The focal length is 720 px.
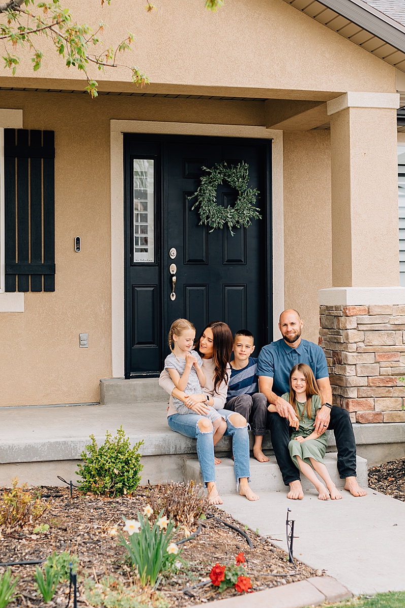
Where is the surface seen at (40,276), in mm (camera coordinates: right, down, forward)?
(-1528, -263, 6796)

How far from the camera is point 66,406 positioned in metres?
6.83

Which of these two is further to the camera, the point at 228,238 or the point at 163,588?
the point at 228,238

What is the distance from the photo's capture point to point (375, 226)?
19.7ft

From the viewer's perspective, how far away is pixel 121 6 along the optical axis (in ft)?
17.5

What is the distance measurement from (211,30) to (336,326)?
259cm

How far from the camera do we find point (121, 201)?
7043 mm

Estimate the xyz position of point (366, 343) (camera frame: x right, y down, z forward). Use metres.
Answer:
(1.34, 0.32, 5.91)

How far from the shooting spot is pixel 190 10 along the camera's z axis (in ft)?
18.0

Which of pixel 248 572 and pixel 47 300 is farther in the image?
pixel 47 300

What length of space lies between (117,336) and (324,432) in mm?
2436

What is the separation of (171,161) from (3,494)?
3777 millimetres

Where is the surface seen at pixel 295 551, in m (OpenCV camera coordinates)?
(0.52, 1.38, 4.06)

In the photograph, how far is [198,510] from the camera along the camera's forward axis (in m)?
4.36

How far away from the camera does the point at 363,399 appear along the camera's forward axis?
19.3 ft

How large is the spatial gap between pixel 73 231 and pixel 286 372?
2.64 meters

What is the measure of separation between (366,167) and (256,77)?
1.19m

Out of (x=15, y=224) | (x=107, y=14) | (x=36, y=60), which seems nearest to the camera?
(x=36, y=60)

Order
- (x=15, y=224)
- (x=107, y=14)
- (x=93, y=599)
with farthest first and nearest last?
(x=15, y=224) > (x=107, y=14) > (x=93, y=599)

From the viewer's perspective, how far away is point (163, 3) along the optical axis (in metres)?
5.44

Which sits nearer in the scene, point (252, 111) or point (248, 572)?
point (248, 572)

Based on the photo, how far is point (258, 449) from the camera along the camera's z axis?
18.2ft

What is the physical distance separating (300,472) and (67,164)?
3.63 metres
